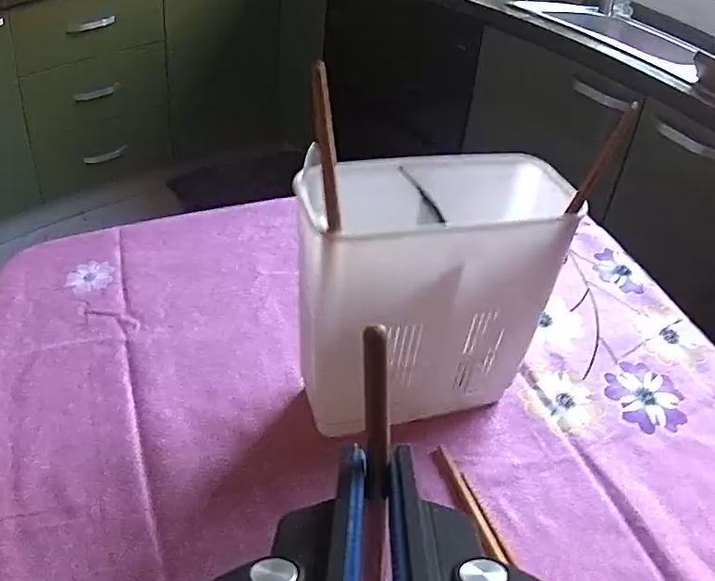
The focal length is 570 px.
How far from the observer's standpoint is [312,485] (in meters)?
0.32

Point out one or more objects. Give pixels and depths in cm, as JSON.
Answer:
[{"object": "desk", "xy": [120, 422], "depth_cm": 33.9}, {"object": "white holder", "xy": [425, 311], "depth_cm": 28.5}]

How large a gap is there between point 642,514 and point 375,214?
0.821ft

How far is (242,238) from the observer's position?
0.49 m

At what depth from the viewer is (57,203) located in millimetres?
1678

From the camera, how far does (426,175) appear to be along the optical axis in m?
0.30

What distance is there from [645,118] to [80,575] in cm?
99.3

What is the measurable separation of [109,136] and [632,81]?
1.49 meters

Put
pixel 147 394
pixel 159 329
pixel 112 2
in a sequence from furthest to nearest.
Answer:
pixel 112 2 > pixel 159 329 > pixel 147 394

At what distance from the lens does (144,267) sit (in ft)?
1.49

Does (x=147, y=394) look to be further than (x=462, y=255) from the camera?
Yes

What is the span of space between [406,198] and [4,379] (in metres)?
0.31

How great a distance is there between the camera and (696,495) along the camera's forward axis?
321mm

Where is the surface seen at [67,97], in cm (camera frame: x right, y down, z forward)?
(-86.8, -58.7, 148.0)

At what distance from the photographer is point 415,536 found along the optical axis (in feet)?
0.29

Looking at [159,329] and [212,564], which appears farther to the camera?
[159,329]

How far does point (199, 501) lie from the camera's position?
30.2cm

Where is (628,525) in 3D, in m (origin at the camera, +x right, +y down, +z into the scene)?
(0.169, 0.145, 0.305)
